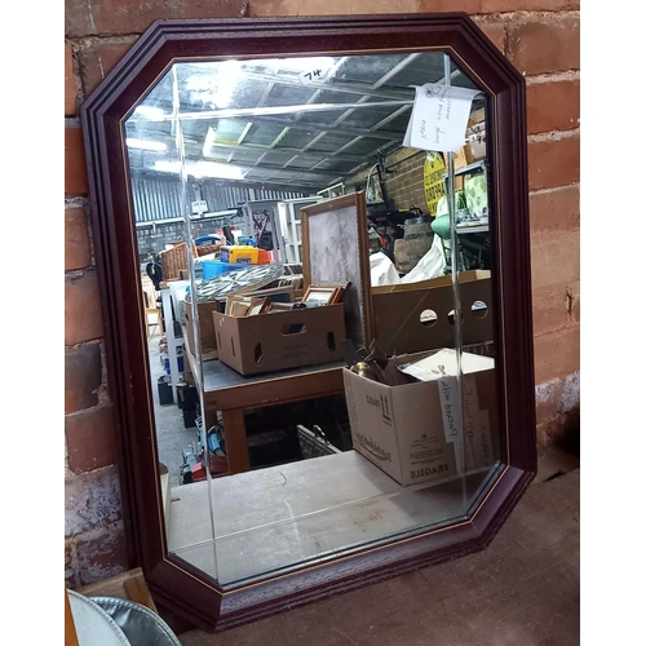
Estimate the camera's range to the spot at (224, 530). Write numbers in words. Forty-one inches.
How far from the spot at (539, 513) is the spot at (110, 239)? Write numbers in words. Twenty-six inches.
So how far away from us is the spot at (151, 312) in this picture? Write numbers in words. Thirty-eight inches.
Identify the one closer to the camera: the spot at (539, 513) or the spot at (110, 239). The spot at (110, 239).
